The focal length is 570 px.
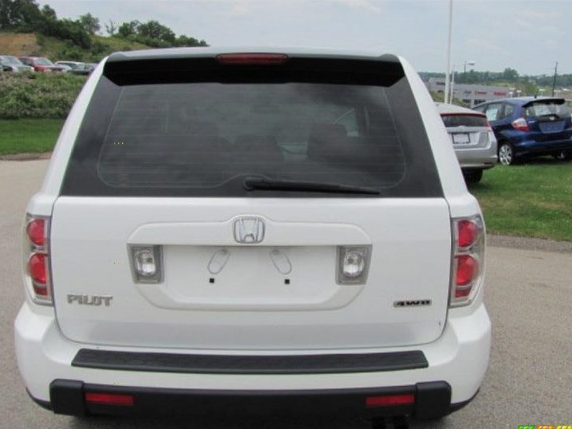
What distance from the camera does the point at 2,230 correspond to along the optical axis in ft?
24.7

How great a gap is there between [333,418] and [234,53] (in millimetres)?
1554

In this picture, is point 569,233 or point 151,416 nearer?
point 151,416

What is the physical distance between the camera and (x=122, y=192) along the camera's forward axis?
7.41ft

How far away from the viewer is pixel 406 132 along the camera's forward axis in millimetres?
2416

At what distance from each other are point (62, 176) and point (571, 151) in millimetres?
14923

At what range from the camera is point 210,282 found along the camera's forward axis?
2239 millimetres

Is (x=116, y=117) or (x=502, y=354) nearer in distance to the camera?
(x=116, y=117)

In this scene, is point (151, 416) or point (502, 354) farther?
point (502, 354)

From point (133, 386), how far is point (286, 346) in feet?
2.02

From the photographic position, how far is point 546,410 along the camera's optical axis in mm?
3250

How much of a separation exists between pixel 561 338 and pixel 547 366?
571 mm

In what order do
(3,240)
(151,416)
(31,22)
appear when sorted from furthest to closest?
(31,22)
(3,240)
(151,416)

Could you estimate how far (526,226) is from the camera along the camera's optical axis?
796 cm

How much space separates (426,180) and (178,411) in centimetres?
134

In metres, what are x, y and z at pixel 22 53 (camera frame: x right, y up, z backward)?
(-29.66, 18.11, -63.92)

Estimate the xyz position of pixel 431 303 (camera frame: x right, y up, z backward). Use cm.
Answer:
(58, -36, -231)

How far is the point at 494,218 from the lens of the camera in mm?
8392

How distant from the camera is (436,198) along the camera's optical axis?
230 cm

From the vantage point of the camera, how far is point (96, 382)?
7.21 feet

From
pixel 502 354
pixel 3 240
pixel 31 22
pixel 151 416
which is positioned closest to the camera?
pixel 151 416

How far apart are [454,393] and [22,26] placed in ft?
292

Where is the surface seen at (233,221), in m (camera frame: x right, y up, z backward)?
(-0.20, -0.03, -2.18)
